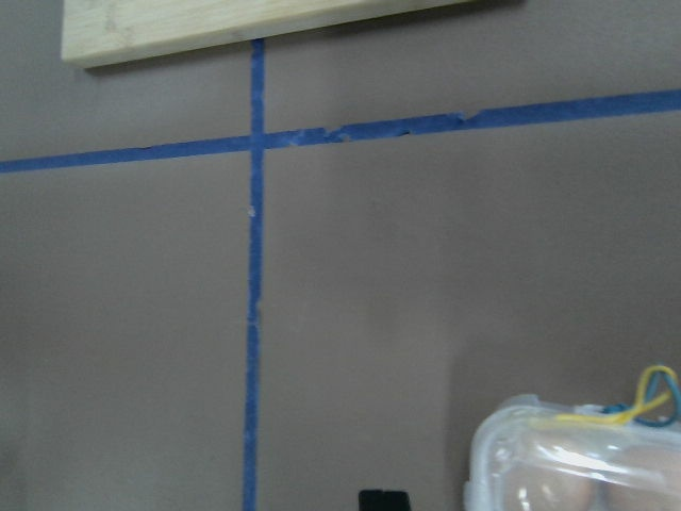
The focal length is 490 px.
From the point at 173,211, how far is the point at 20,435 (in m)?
0.239

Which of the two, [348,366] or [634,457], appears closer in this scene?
[634,457]

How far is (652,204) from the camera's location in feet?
0.753

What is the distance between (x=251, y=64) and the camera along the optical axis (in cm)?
32.1

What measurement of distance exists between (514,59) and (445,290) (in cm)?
12.6

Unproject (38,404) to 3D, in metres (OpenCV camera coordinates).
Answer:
(-0.243, 0.121, 0.394)

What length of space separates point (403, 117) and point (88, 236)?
0.257 m

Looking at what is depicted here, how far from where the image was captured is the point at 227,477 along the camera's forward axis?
32.0cm

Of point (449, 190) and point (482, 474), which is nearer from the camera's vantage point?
point (482, 474)

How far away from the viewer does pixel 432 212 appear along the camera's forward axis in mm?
271

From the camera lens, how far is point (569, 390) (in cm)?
24.1

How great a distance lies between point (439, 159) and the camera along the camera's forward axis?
10.63 inches

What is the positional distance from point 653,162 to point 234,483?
301 mm

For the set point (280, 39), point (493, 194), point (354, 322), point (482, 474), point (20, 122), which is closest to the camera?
point (482, 474)

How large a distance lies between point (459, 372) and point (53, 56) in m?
0.395

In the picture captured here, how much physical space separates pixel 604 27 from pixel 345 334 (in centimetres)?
20.9

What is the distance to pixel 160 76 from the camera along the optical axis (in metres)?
0.352

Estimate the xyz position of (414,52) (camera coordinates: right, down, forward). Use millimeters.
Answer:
(41, -113, 277)

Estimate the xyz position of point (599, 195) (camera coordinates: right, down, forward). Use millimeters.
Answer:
(125, -28, 239)

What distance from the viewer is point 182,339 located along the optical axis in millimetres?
338

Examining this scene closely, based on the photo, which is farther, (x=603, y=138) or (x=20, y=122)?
(x=20, y=122)

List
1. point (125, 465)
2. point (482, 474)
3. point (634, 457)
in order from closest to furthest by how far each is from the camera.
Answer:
point (634, 457) → point (482, 474) → point (125, 465)

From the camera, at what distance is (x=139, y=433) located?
0.351 m
